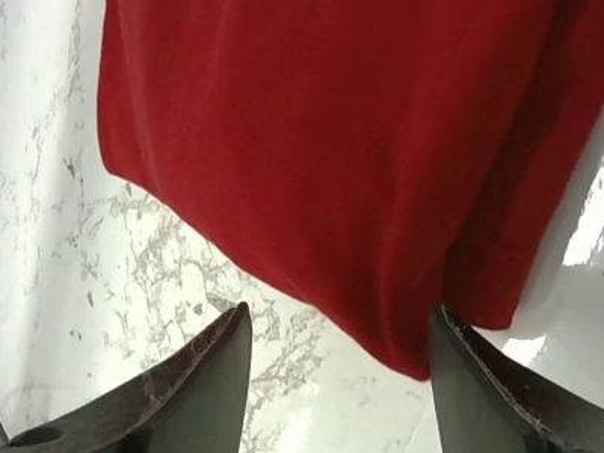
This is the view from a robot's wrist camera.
Input: Which is closer to where the photo was taken from, the point at (255, 305) or the point at (417, 438)?
Output: point at (417, 438)
Input: How far off is the point at (514, 322) from whoever took this picture? (in centimeters)
Output: 17
Input: quick q: the point at (370, 61) farther from cam than the point at (538, 11)? Yes or no?
Output: yes
Input: Can you tell how far the point at (597, 360) is from the camera? (in centimeters)
Output: 15
Input: distance the point at (255, 305) and the point at (538, 11)
(in centimeters)
Output: 17
Input: Estimate the real-world distance between the point at (597, 360) and the point at (370, 61). (in centimeters)
Output: 10
Input: distance camera the point at (547, 112)
(in centimeters)
Output: 15
